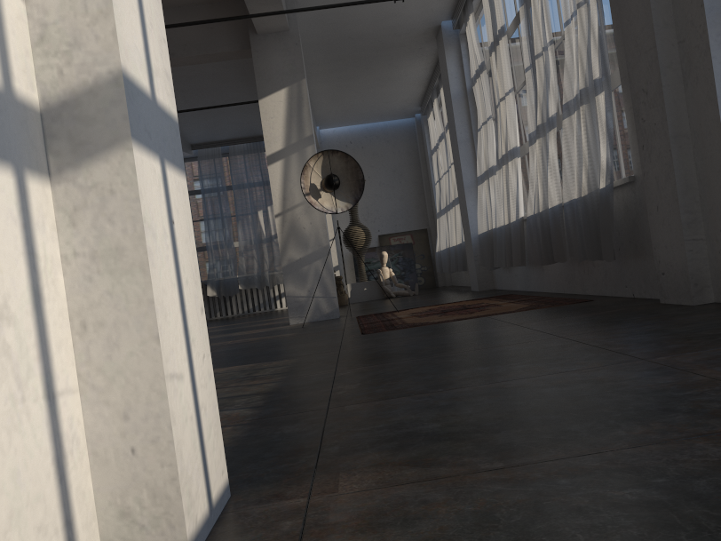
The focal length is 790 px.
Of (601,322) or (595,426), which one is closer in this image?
(595,426)

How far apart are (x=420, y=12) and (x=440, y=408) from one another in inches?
372

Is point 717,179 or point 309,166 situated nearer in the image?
point 717,179

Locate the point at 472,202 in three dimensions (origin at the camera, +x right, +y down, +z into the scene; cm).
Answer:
(165, -101, 1149)

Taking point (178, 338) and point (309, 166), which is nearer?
point (178, 338)

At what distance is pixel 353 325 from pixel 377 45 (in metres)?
6.30

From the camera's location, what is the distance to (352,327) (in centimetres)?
708

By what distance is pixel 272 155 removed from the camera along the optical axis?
30.8 ft

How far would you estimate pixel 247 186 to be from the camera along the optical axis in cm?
1811

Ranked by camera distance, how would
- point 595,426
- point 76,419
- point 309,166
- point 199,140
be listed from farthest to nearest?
point 199,140 > point 309,166 > point 595,426 > point 76,419

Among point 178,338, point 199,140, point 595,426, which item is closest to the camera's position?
point 178,338

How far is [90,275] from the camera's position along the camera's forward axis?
4.20ft

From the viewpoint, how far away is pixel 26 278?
1.14 metres

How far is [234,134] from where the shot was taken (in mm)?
17503

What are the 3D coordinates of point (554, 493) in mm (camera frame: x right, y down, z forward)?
(335, 385, 1340)

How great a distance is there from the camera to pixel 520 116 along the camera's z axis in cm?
887

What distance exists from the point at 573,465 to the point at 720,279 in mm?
3219

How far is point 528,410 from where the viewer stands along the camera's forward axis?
82.3 inches

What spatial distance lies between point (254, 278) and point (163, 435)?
16162 mm

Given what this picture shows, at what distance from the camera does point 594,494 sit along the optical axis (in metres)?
1.30

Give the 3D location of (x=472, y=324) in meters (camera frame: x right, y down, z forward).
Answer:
(0.77, 0.37, 5.35)

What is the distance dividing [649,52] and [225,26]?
6.27 metres

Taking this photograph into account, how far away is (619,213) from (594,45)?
123 cm
